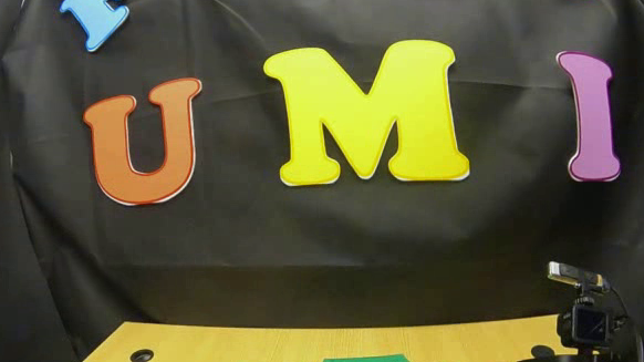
Say the depth of the surface at (267, 257). Roughly is fine.
From the viewpoint of this photo, the surface at (267, 257) is 0.65 m away.
Can you tell how far the wooden table at pixel (221, 345) is from the camera? Roughly is fine.
The wooden table at pixel (221, 345) has a depth from the camera of 0.61 m.
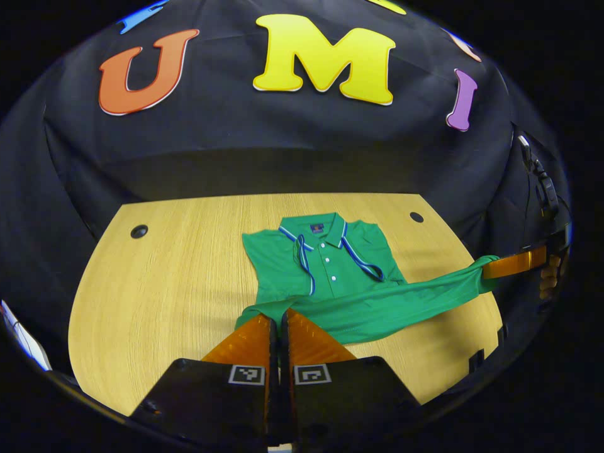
Say the depth of the surface at (371, 209). Roughly is fine.
From the viewpoint of this photo, the surface at (371, 209) is 0.58 m away.
Can you tell how far the wooden table at pixel (169, 296) is from the camera? Roughly is fine.
The wooden table at pixel (169, 296) has a depth from the camera of 0.30 m.
